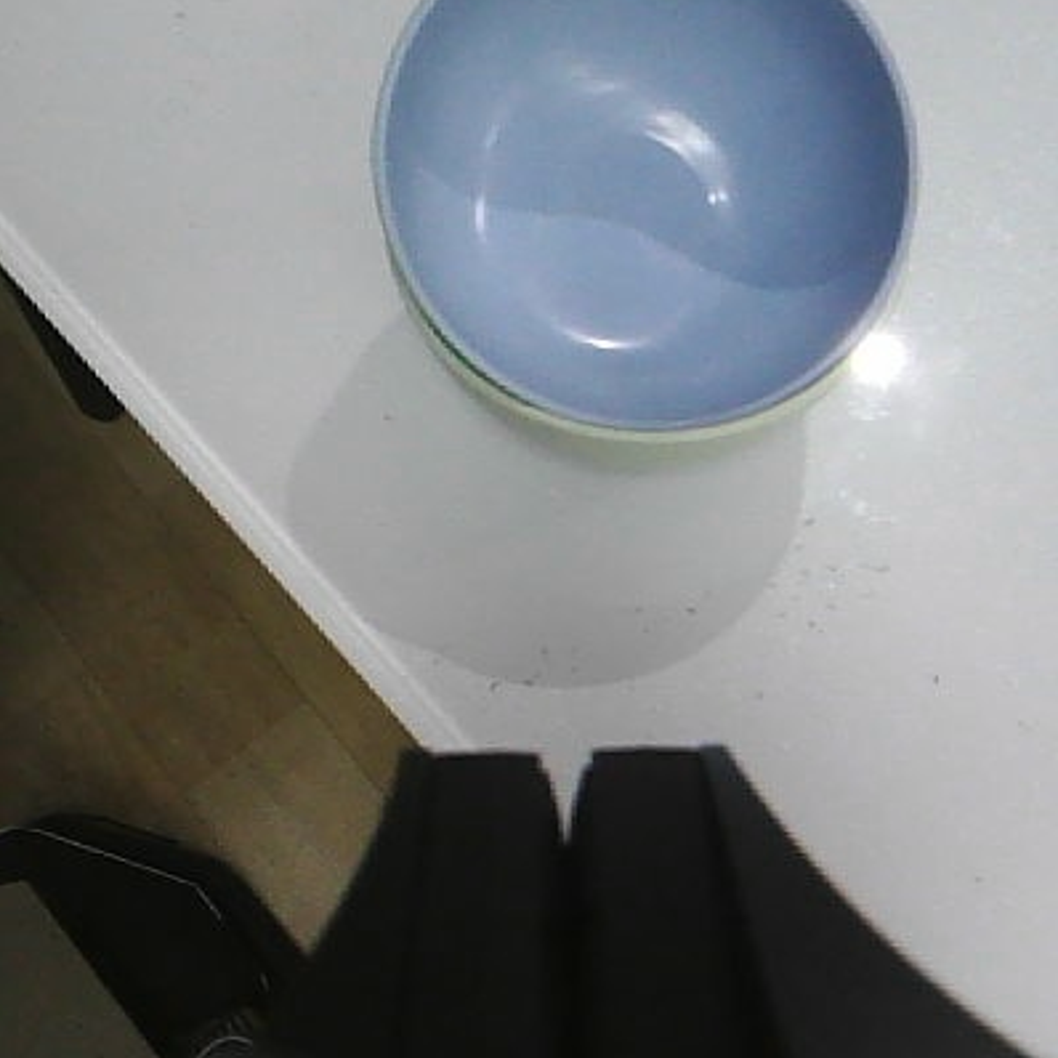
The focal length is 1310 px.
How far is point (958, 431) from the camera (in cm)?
37.6
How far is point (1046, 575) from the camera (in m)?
0.359
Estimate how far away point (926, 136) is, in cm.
41.8
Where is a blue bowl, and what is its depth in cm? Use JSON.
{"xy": [641, 134], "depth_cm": 37.7}
